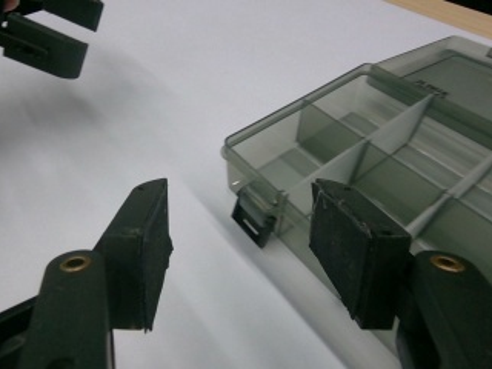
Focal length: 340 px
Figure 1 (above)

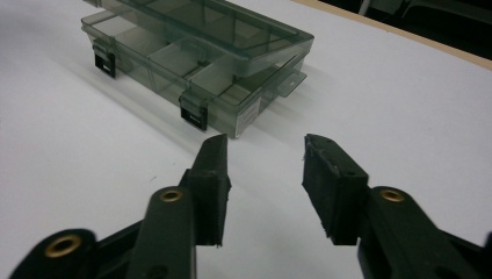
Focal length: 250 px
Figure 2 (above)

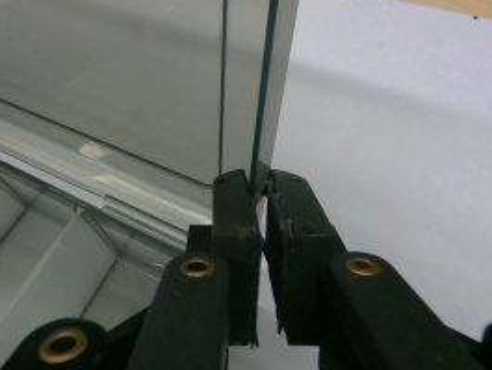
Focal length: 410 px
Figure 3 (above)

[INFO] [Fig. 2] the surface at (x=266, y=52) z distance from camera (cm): 20
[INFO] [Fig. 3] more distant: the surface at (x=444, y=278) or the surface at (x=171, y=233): surface at (x=444, y=278)
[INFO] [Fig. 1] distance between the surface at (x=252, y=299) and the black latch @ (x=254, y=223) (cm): 4
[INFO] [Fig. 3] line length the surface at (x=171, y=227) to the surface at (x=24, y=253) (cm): 8
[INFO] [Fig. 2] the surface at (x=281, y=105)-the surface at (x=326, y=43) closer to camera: surface at (x=281, y=105)
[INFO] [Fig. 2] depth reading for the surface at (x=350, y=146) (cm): 23
